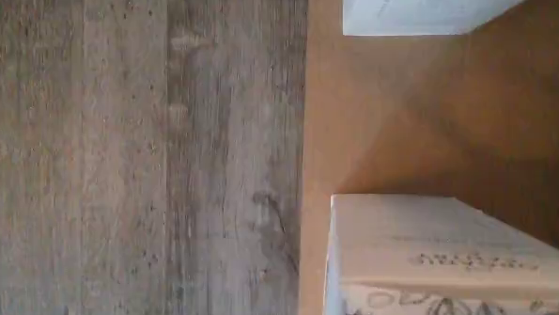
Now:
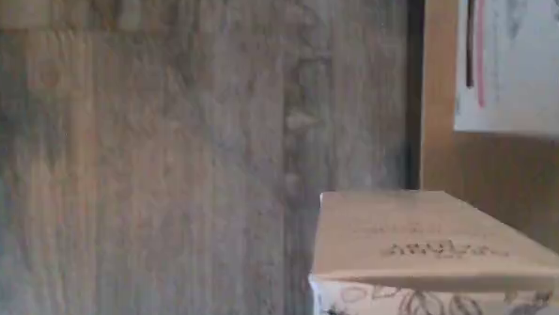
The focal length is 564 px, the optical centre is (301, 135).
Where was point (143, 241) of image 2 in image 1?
[2, 180]
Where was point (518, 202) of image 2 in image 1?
[418, 120]
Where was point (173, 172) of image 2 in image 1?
[37, 100]
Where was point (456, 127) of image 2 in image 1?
[345, 30]
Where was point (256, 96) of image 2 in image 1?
[134, 12]
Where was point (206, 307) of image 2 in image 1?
[75, 258]
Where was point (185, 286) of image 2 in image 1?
[51, 234]
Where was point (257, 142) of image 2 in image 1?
[136, 66]
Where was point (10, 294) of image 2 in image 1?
out of view
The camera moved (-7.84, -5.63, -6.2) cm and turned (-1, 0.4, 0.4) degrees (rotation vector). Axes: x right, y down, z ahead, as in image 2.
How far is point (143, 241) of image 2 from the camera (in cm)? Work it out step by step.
In image 1: (2, 180)
Lens distortion: small
Corrected for the turn = (2, 180) rotated by (1, -0.4, -0.4) degrees = (-2, 172)
Shift in x = -2 - 143 = -145 px
Pixels from centre = -2 - 301 = -303 px
Depth = (focal length * move right - pixels from centre * move ahead) / shift = (564 * (-7.84) - (-303) * (-6.2)) / (-145) = (-4421.76 - 1878.6) / (-145) = -6300.36 / (-145) = 43.5 cm
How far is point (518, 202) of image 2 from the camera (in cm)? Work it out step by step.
In image 1: (418, 120)
Lens distortion: small
Corrected for the turn = (418, 120) rotated by (1, -0.4, -0.4) degrees = (414, 109)
Shift in x = 414 - 518 = -104 px
Pixels from centre = 414 - 301 = 113 px
Depth = (focal length * move right - pixels from centre * move ahead) / shift = (564 * (-7.84) - 113 * (-6.2)) / (-104) = (-4421.76 - (-700.6)) / (-104) = -3721.16 / (-104) = 35.8 cm
